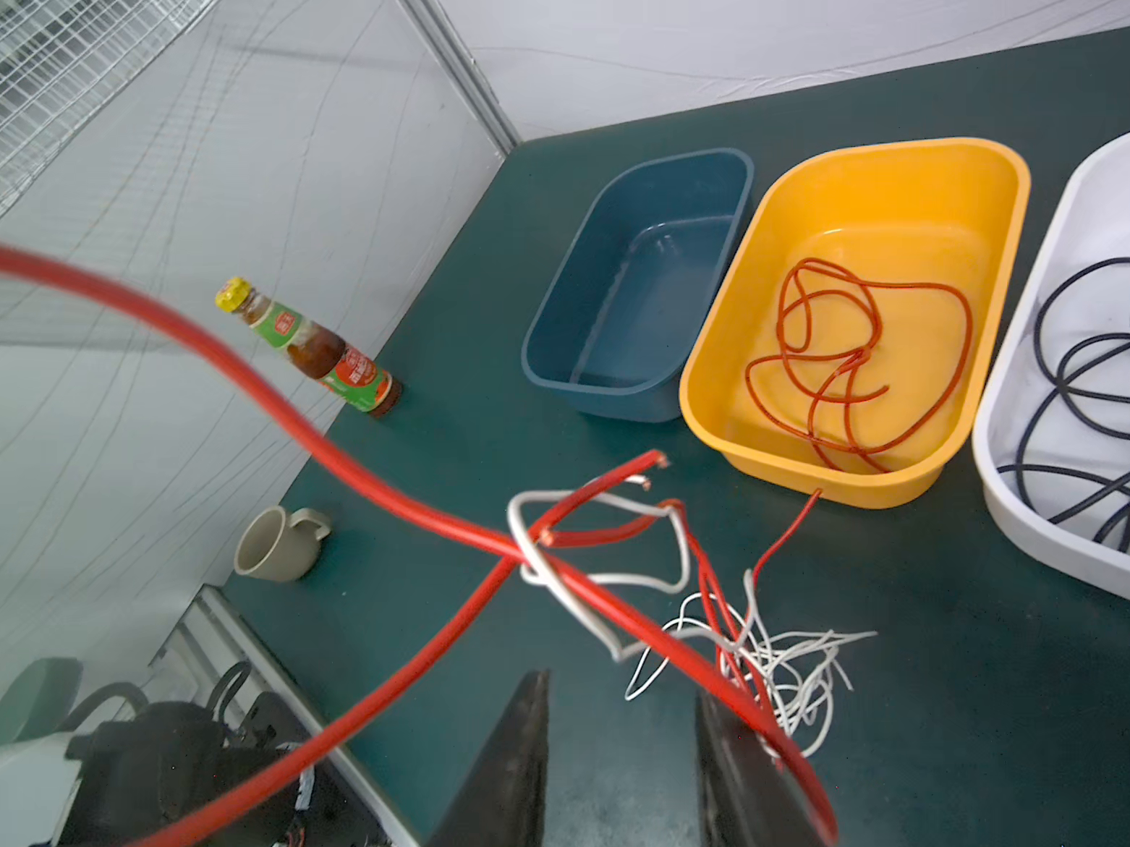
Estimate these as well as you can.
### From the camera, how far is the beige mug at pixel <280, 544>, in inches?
18.8

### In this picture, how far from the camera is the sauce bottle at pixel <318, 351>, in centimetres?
51.2

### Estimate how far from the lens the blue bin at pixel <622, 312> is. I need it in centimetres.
49.4

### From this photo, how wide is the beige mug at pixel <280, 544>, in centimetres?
7.9

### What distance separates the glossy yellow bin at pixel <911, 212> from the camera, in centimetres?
38.0

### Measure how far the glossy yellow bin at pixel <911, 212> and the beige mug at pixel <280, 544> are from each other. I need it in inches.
24.6

